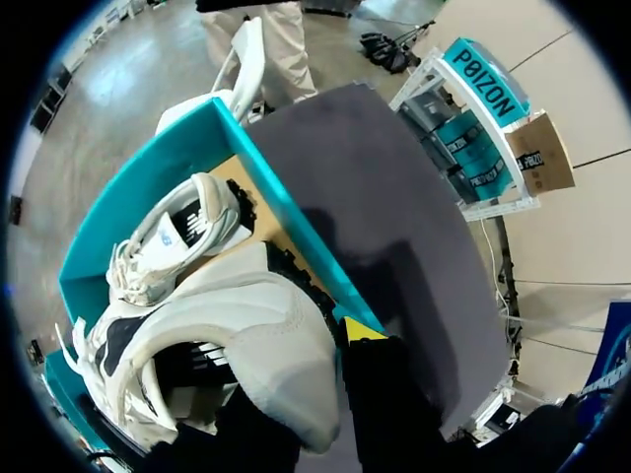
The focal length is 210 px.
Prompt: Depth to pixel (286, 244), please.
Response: 0.295 meters

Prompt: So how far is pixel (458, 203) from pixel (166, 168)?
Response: 1.348 meters

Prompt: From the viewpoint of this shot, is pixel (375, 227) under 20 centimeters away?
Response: no

